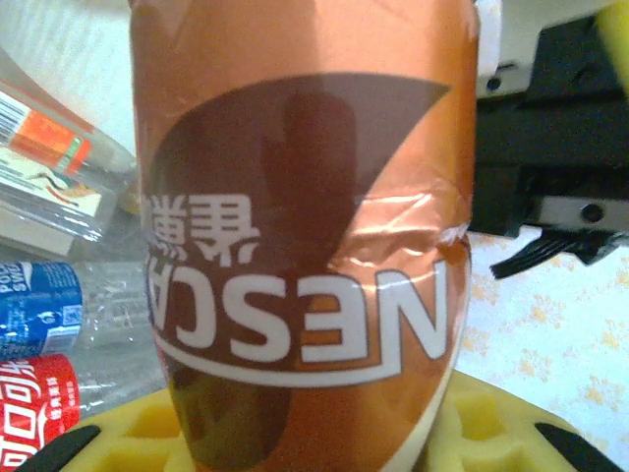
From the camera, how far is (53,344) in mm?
241

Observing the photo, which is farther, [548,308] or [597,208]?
[548,308]

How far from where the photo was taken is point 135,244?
381mm

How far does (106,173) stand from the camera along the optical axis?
0.350 m

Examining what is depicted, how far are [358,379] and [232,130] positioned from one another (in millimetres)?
35

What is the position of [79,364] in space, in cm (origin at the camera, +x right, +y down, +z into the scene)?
(-17.5, 9.6, 29.0)

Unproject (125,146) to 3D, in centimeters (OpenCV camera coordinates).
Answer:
(-18.0, -8.9, 37.5)

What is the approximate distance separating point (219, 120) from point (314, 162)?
0.013m

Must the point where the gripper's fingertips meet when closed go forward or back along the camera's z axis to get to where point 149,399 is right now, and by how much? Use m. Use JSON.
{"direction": "back", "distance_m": 0.020}

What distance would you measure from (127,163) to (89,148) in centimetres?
6.9

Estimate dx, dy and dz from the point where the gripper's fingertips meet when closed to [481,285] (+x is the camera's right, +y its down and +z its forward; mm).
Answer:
(288, 47, 556)

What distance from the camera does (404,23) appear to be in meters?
0.047

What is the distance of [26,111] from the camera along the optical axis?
0.974ft

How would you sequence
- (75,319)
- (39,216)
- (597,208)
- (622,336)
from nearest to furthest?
(597,208), (75,319), (39,216), (622,336)

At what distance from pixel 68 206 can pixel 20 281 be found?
0.072 metres

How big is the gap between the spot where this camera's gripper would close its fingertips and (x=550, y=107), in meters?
0.110

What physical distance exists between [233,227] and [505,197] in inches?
4.30

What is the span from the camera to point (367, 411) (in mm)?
49

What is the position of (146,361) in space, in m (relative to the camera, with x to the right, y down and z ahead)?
(-0.140, 0.107, 0.330)

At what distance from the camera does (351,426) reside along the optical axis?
0.161ft

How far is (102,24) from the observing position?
28.8cm

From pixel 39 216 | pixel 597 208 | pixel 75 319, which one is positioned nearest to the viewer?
pixel 597 208

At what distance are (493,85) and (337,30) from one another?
0.411 feet

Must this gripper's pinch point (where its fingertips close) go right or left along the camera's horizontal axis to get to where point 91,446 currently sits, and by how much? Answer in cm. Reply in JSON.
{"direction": "left", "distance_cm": 3.5}

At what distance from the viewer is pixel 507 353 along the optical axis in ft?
2.100

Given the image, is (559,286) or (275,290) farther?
(559,286)

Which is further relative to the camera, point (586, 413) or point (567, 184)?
point (586, 413)
